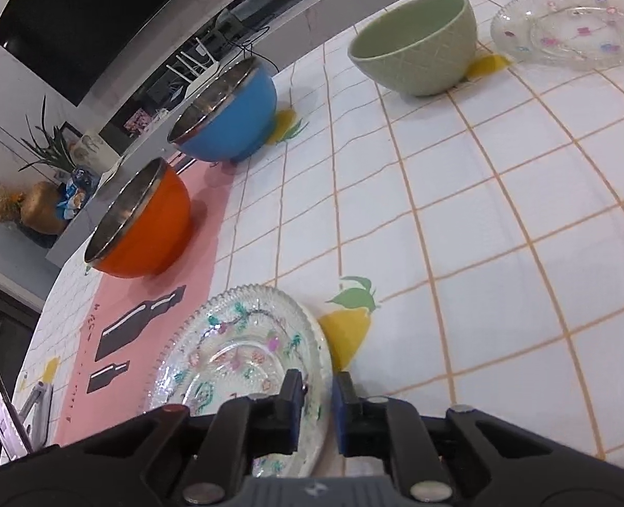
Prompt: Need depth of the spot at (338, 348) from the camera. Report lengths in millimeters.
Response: approx. 192 millimeters

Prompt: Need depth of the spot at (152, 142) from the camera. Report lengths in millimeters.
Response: approx. 1661 millimeters

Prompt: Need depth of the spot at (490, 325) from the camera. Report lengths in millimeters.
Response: approx. 149 millimeters

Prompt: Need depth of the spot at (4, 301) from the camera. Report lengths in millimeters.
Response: approx. 2054 millimeters

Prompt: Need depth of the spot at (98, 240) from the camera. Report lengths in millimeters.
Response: approx. 378 millimeters

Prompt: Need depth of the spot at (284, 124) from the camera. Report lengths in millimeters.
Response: approx. 399 millimeters

